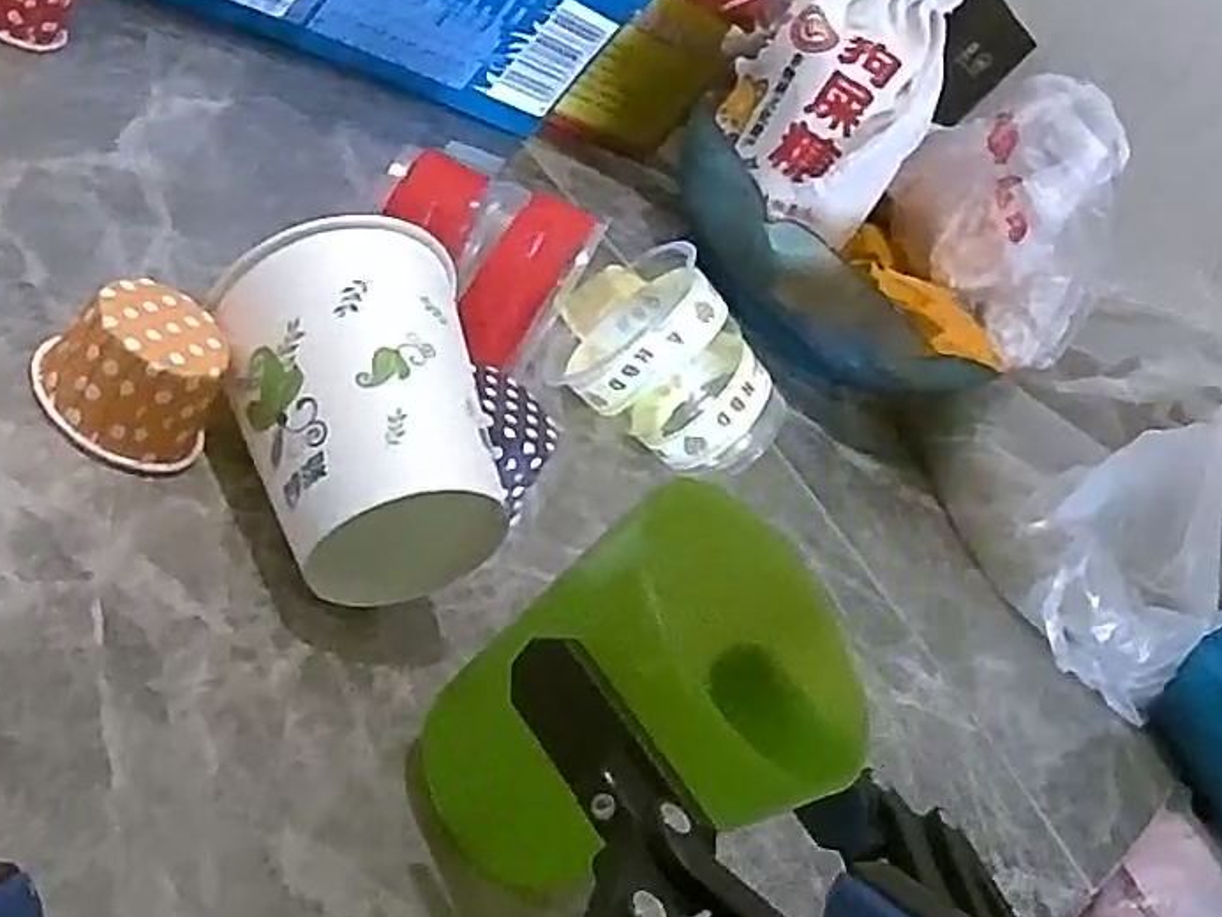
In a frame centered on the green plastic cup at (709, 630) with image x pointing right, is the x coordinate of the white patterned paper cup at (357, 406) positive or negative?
negative

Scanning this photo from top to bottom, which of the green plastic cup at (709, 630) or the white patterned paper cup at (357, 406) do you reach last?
the green plastic cup

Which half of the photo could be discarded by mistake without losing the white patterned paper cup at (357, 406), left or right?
right

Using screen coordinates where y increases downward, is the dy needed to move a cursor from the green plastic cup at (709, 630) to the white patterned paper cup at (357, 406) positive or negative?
negative

